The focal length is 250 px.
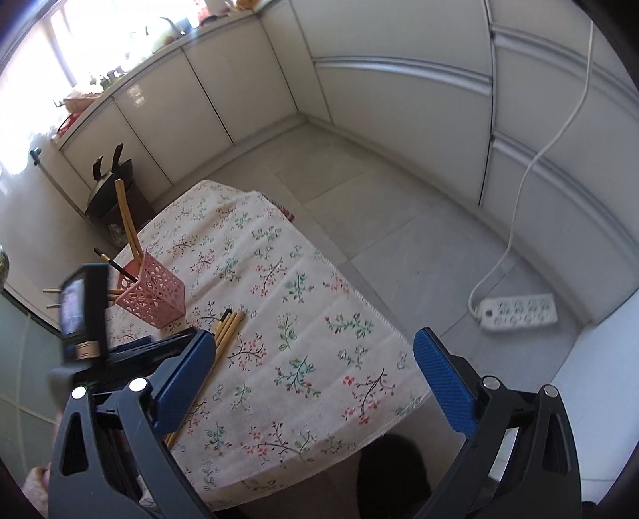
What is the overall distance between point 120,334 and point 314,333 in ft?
1.359

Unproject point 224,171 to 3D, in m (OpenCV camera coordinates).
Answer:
(-0.496, -0.508, 1.218)

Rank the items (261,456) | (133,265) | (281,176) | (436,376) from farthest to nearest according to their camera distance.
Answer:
(281,176) → (133,265) → (261,456) → (436,376)

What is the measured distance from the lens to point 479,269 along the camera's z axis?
511 millimetres

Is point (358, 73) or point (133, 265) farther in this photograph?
point (358, 73)

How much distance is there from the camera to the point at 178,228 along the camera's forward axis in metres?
0.490

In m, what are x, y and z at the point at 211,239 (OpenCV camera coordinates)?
(-0.197, -0.047, 0.437)

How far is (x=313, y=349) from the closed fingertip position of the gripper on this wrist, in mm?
141

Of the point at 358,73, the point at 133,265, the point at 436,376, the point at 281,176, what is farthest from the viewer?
the point at 281,176

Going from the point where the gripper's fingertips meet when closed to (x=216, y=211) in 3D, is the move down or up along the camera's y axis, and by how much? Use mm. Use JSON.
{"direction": "up", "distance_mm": 144}

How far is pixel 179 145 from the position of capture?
1028 millimetres

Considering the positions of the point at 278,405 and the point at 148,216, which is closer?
the point at 278,405

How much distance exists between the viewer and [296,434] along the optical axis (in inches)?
8.16

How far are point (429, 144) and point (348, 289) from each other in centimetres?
50.1

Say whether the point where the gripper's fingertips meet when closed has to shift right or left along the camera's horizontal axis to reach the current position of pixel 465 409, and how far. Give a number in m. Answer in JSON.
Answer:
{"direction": "right", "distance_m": 0.047}

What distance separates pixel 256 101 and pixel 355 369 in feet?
4.335

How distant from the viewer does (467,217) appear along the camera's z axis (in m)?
0.604

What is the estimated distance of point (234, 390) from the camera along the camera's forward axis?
0.838ft

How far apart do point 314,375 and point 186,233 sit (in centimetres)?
38.7

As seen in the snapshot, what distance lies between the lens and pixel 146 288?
11.11 inches

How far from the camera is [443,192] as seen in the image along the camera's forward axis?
26.34 inches

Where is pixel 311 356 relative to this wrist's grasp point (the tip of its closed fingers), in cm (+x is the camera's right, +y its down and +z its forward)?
(-0.5, 6.3, 12.5)

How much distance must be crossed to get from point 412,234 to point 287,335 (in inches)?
19.22

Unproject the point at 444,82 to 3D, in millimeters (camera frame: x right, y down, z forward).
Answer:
(272, -383, 357)

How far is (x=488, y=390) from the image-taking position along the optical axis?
0.186ft

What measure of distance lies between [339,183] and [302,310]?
66.0 cm

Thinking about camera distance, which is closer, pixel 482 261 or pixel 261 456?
pixel 261 456
